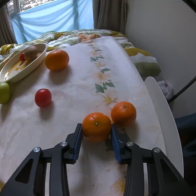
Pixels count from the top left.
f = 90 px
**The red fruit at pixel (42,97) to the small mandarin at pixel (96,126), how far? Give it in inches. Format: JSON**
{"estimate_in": 3.9}

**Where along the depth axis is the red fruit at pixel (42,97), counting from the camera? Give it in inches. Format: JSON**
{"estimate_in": 5.1}

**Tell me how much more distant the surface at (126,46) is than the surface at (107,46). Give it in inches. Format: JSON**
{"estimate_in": 15.4}

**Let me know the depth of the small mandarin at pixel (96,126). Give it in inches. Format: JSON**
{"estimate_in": 3.9}

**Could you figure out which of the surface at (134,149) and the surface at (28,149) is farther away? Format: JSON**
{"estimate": "surface at (28,149)"}

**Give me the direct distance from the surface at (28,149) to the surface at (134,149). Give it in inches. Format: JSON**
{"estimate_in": 6.0}

